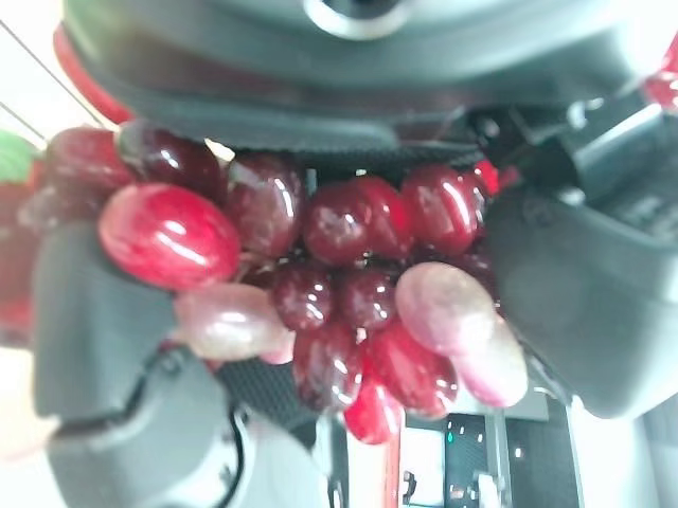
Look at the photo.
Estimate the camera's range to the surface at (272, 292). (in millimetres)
approximately 104mm

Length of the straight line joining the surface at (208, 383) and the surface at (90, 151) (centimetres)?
approximately 6.9cm

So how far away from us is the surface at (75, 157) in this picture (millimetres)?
approximately 84mm

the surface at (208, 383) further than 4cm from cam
yes

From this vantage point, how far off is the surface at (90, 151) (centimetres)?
approximately 8.3cm

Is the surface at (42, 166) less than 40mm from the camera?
no

